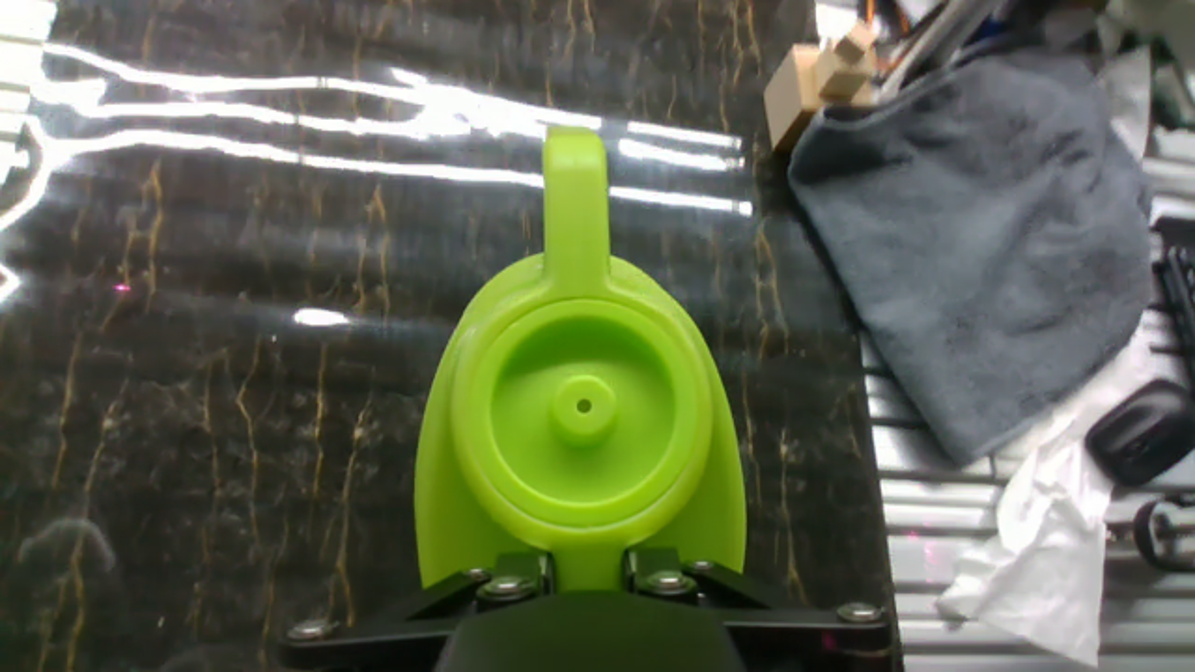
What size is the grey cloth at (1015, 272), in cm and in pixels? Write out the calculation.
True span: about 26.5 cm
Endpoints: (917, 83), (1076, 387)
Span in the image = sqrt((1076 - 917)^2 + (387 - 83)^2) = 343 px
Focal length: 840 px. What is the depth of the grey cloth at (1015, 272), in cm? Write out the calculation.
Distance = focal length * true span / span in the image = 840 * 26.5 / 343 = 64.9 cm
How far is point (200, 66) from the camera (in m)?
0.59
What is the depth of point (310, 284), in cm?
55.9
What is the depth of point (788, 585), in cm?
56.8
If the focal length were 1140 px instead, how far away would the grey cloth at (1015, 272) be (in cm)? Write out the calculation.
Distance = focal length * true span / span in the image = 1140 * 26.5 / 343 = 88.1 cm
